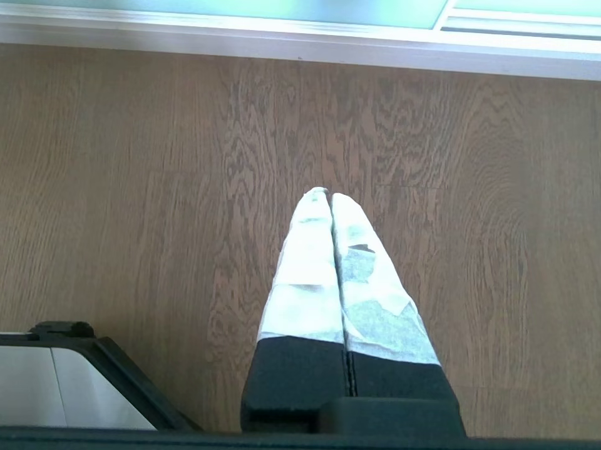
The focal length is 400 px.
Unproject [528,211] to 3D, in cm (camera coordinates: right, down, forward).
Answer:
(40.3, -2.4, 72.1)

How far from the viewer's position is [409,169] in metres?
0.721

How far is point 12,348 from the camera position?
40.0 cm

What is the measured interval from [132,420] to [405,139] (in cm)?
60.2

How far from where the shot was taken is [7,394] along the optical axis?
39.6 centimetres

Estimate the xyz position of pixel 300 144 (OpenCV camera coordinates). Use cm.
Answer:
(-0.1, -14.4, 72.2)

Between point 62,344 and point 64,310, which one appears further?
point 64,310

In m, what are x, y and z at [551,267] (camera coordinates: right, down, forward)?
(0.438, 0.075, 0.710)

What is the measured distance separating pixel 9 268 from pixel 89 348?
0.365 m

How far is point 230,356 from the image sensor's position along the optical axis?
0.661 metres

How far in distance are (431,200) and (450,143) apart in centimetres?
11.2

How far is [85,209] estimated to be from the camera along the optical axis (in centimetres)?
68.9

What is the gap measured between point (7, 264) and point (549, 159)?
0.972 metres

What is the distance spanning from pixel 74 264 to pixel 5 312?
5.37 inches

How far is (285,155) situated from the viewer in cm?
71.8

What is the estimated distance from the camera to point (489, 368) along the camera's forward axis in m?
0.680

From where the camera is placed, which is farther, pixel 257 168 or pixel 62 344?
pixel 257 168

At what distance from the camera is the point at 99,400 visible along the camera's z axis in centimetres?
40.6

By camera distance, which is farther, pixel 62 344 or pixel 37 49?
pixel 37 49

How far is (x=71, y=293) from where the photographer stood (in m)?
0.665

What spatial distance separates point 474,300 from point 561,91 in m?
0.426
